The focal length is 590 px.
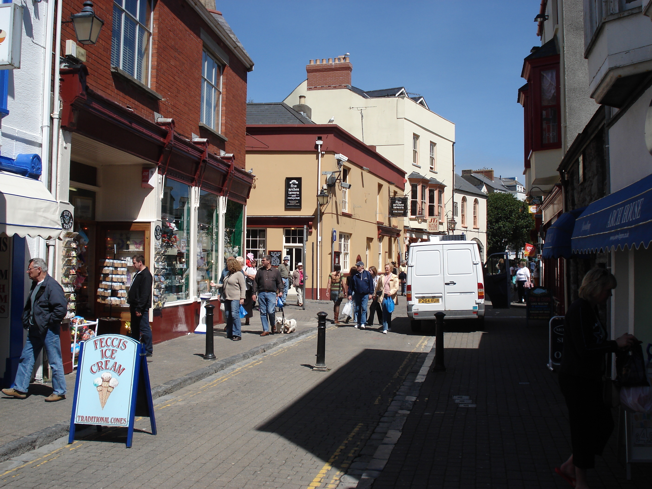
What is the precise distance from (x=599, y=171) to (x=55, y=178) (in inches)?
352

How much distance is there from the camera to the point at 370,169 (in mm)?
30688

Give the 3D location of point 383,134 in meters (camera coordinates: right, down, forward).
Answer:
(3.56, -6.73, 35.97)

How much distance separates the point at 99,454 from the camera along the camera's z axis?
5508 millimetres

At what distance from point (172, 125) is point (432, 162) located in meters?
30.1

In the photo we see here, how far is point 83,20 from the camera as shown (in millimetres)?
8383

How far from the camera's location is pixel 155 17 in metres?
11.6

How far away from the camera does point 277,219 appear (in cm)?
2534

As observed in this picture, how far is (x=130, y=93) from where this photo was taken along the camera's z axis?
10.5 meters

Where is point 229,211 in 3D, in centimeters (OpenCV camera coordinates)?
(-267, -92, 1614)

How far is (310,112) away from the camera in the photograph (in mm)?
32875

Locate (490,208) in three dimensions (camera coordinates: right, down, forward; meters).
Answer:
(17.41, -3.81, 61.94)

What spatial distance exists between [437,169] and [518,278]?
59.7ft

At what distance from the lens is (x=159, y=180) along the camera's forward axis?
38.0ft

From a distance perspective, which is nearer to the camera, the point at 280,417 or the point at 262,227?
the point at 280,417

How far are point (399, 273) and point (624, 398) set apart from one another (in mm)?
25340

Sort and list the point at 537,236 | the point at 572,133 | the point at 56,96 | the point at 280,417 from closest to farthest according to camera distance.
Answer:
1. the point at 280,417
2. the point at 56,96
3. the point at 572,133
4. the point at 537,236

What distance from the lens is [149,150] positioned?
11117mm

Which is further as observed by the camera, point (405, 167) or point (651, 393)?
point (405, 167)

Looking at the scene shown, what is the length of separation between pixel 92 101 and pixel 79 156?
1.86 metres

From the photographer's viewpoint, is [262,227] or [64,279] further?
[262,227]

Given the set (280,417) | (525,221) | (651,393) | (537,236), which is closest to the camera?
(651,393)

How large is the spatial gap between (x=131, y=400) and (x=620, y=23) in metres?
7.09
